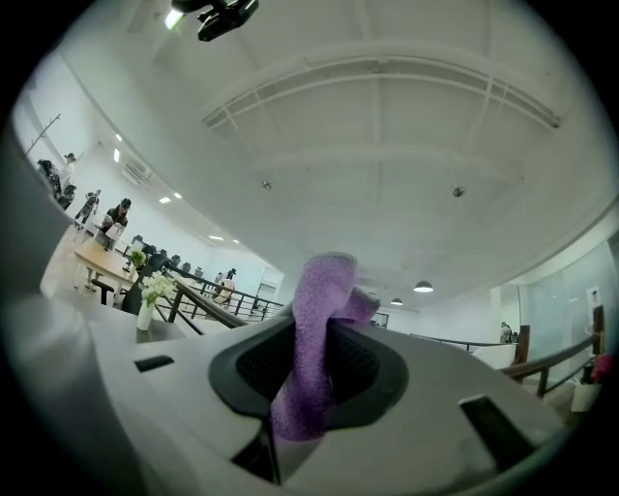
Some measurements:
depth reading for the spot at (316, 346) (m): 0.1
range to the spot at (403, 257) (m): 3.7
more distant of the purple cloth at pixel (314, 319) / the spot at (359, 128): spot at (359, 128)
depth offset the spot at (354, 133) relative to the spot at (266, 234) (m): -1.9
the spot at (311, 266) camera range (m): 0.1
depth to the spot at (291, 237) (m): 4.3
